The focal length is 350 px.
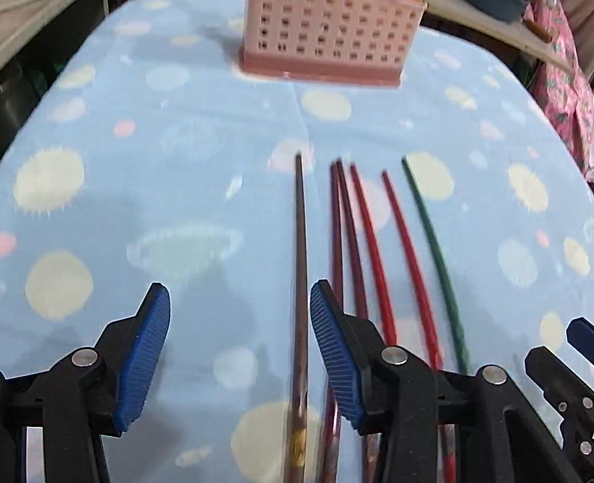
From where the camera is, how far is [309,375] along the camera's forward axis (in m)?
0.19

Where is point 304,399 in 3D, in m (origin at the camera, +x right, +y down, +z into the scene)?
(0.007, 0.088, 0.183)

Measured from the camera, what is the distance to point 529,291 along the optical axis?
0.25 meters

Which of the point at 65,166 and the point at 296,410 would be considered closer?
the point at 296,410

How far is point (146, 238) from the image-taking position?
0.697 feet

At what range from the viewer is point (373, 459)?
0.17m

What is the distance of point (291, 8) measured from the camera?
0.28m

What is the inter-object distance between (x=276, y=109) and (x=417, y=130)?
0.471 feet

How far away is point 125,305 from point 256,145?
160 millimetres

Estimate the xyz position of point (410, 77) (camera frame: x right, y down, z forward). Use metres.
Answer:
(0.148, -0.196, 0.389)

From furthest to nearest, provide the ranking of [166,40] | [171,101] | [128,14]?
1. [128,14]
2. [166,40]
3. [171,101]

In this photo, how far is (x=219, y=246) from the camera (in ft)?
0.73

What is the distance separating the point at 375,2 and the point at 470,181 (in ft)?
0.63

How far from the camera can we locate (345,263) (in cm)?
23.4

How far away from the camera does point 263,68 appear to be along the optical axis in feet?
1.07

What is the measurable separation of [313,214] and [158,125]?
0.15m

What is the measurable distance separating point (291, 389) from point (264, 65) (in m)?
0.29

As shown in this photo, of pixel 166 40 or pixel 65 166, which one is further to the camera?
pixel 166 40

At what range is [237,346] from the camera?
191 mm

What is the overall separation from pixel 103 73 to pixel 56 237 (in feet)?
0.66

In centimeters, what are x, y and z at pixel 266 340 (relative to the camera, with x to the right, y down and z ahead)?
(-1.6, 5.7, 19.7)

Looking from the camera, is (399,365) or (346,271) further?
(346,271)

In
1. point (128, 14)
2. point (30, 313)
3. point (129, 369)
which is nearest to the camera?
point (129, 369)
